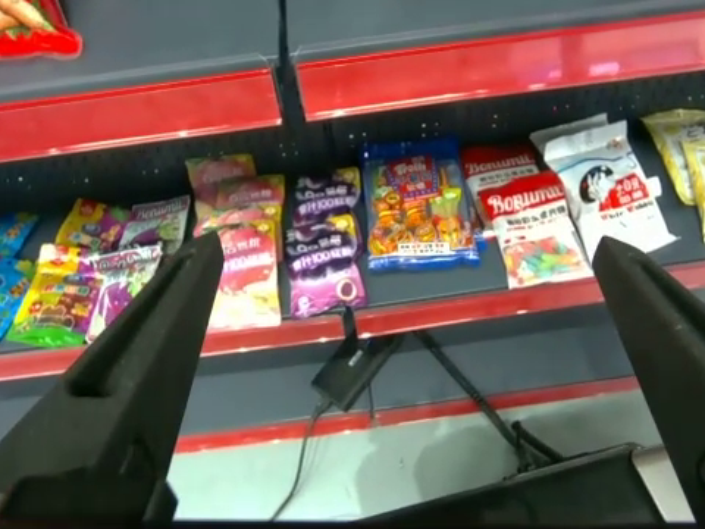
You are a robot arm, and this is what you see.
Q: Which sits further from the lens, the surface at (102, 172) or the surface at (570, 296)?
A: the surface at (102, 172)
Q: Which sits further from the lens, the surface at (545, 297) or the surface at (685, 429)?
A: the surface at (545, 297)
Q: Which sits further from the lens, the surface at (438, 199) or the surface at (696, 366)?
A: the surface at (438, 199)
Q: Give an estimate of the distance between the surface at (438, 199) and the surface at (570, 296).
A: 24.3cm
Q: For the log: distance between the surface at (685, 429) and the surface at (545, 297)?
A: 64.1cm
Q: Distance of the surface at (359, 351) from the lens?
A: 102.6cm
